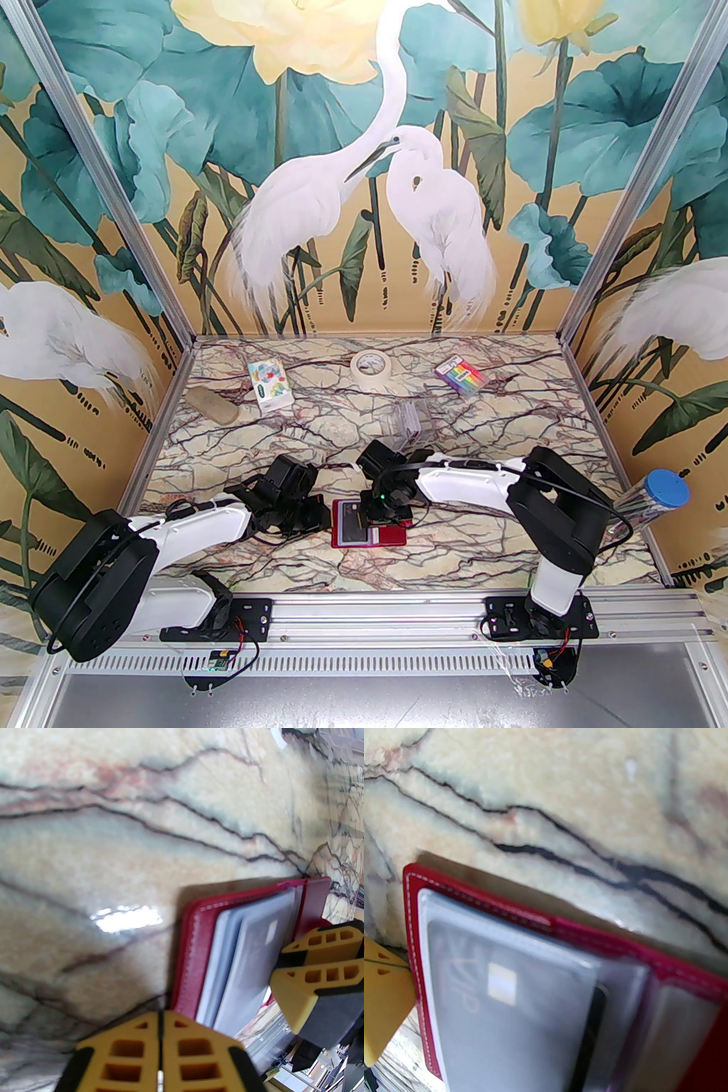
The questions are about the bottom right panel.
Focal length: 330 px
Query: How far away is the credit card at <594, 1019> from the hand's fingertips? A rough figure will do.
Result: Around 3 cm to the credit card at <594, 1019>.
